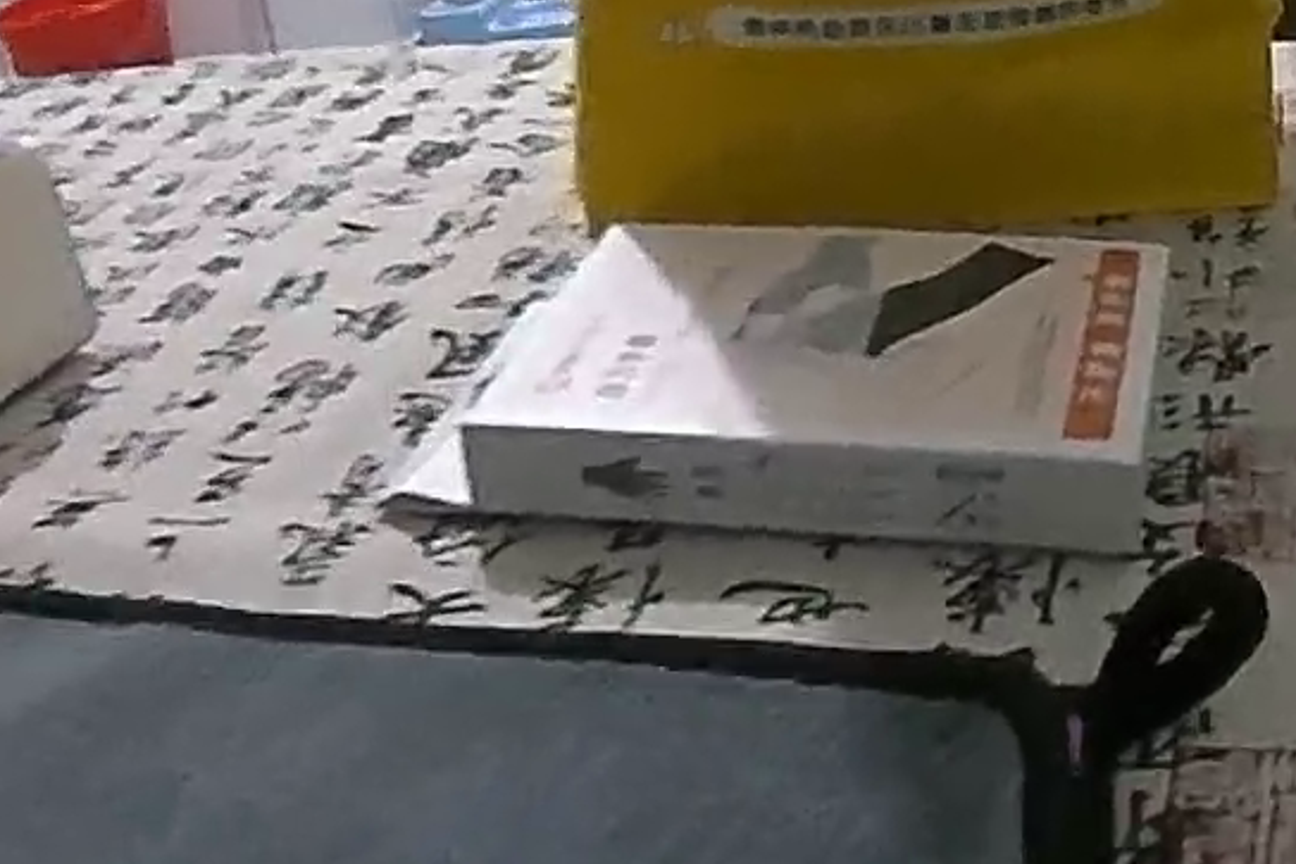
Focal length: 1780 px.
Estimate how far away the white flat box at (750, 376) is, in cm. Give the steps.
True size ≈ 13.1 cm
Edge pixels: (494, 362), (1150, 400)
Size in the image = √((1150 - 494)² + (400 - 362)²) = 657 px
Depth = focal length · true size / size in the image = 1780 · 13.1 / 657 = 35.5 cm
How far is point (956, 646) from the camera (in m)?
0.30
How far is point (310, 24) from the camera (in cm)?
278.2
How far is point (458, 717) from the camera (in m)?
0.28
